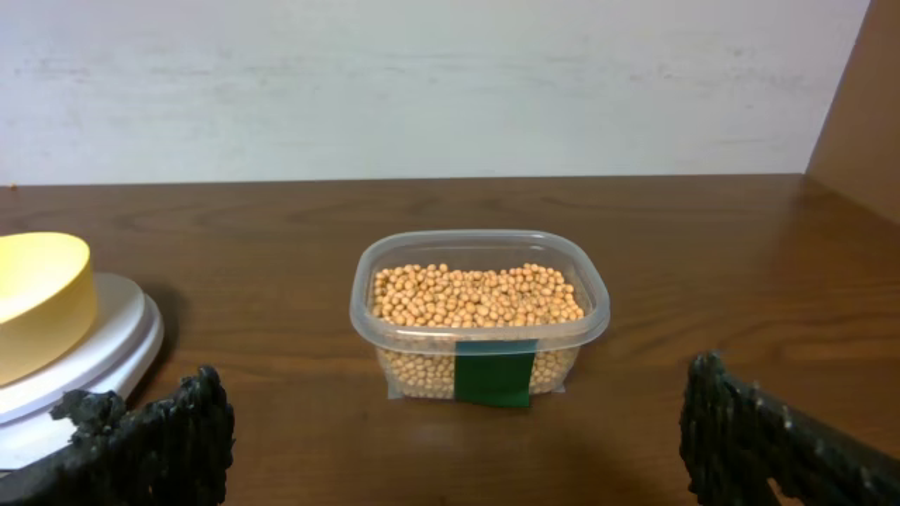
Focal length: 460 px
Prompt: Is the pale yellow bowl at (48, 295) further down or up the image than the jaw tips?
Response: Up.

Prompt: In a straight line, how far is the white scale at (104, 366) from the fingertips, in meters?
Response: 0.286 meters.

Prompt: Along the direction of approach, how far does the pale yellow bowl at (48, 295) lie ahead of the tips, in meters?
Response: 0.149 meters.

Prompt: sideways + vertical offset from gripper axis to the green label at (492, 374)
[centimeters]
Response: Right 2.7 centimeters / down 10.8 centimeters.

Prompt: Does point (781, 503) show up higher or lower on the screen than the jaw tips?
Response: Lower.

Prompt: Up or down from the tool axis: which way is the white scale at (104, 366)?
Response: Down.

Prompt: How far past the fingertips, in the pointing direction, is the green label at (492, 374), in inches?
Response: 5.7 inches.

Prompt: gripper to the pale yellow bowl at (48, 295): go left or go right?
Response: Left.

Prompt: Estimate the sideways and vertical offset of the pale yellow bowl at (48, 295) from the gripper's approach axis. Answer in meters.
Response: Left 0.226 meters / down 0.059 meters.

